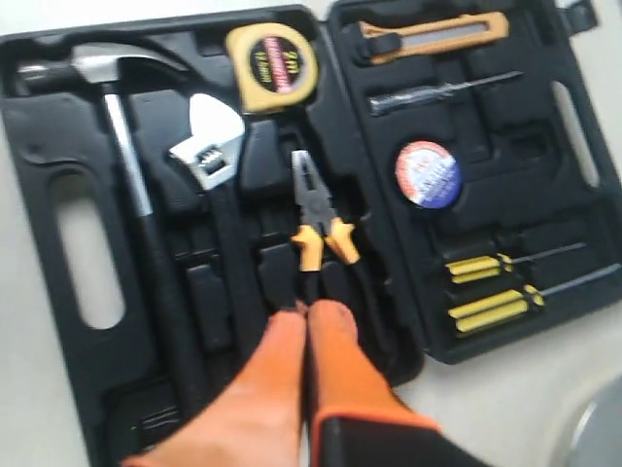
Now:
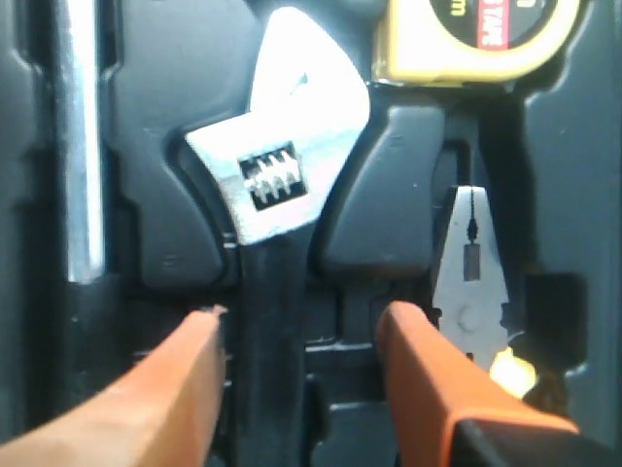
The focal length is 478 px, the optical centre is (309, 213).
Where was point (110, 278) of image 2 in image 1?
[155, 214]
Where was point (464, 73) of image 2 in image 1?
[277, 103]
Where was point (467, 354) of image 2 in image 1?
[319, 223]
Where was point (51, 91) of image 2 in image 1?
[114, 142]
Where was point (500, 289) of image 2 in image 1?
[325, 192]
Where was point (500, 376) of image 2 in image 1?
[335, 227]
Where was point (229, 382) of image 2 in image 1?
[217, 254]
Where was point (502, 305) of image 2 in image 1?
[328, 198]
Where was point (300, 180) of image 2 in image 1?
[223, 159]
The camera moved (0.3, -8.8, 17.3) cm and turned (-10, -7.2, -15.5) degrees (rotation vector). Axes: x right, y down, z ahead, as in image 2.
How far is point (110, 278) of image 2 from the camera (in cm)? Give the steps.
In image 1: (155, 214)
Lens distortion: small
Without the rotation = (155, 214) rotated by (10, 7.2, 15.5) degrees = (232, 99)
Disparity in y = 99 − 278 = -179 px
Pixels from centre = 99 − 213 = -114 px
Depth = (focal length × move down − pixels from centre × move ahead) ÷ disparity = (478 × (-8.8) − (-114) × 17.3) ÷ (-179) = (-4206.4 − (-1972.2)) ÷ (-179) = -2234.2 ÷ (-179) = 12.5 cm
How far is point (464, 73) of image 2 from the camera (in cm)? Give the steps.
In image 1: (277, 103)
Lens distortion: small
Without the rotation = (277, 103) rotated by (10, 7.2, 15.5) degrees = (381, 14)
Disparity in x = 381 − 464 = -83 px
Pixels from centre = 381 − 309 = 72 px
Depth = (focal length × move right − pixels from centre × move ahead) ÷ disparity = (478 × 0.3 − 72 × 17.3) ÷ (-83) = (143.4 − 1245.6) ÷ (-83) = -1102.2 ÷ (-83) = 13.3 cm
